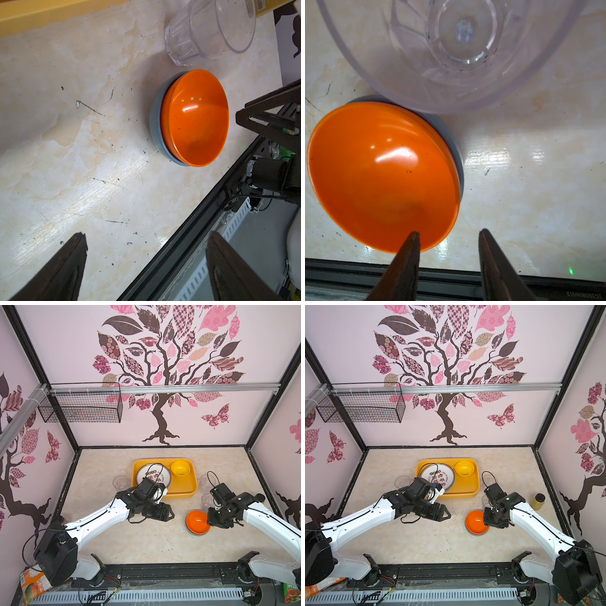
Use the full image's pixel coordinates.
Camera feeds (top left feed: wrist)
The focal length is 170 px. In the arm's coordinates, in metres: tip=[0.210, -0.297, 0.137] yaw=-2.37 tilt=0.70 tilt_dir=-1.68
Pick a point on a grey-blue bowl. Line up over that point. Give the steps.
Grey-blue bowl: pixel (155, 122)
Going straight down, the gripper lands at: (82, 187)
Offset right in the image ≈ 0.076 m
Offset up in the image ≈ 0.070 m
Image right, in the arm's axes = (cos(yaw), sin(yaw)) = (cos(-2.37), sin(-2.37)) = (-0.717, -0.697)
Image up, in the arm's axes = (-sin(yaw), cos(yaw)) = (0.697, -0.717)
Move = offset right × image right + offset up × image up = 0.076 × (-0.717, -0.697) + 0.070 × (0.697, -0.717) = (-0.006, -0.103) m
New position = tip + move = (0.210, -0.297) + (-0.006, -0.103) = (0.204, -0.400) m
Distance to move = √((-0.006)² + (-0.103)²) = 0.103 m
Lined up to begin with (within 0.02 m)? 0.103 ≥ 0.02, so no
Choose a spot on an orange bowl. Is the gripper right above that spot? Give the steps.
Orange bowl: pixel (194, 117)
Going straight down, the gripper lands at: (82, 187)
Offset right in the image ≈ 0.157 m
Offset up in the image ≈ 0.081 m
Image right, in the arm's axes = (cos(yaw), sin(yaw)) = (cos(-2.37), sin(-2.37)) = (-0.717, -0.697)
Image up, in the arm's axes = (-sin(yaw), cos(yaw)) = (0.697, -0.717)
Move = offset right × image right + offset up × image up = 0.157 × (-0.717, -0.697) + 0.081 × (0.697, -0.717) = (-0.056, -0.168) m
New position = tip + move = (0.210, -0.297) + (-0.056, -0.168) = (0.154, -0.465) m
Distance to move = √((-0.056)² + (-0.168)²) = 0.177 m
Lined up (within 0.02 m)? 0.177 ≥ 0.02, so no
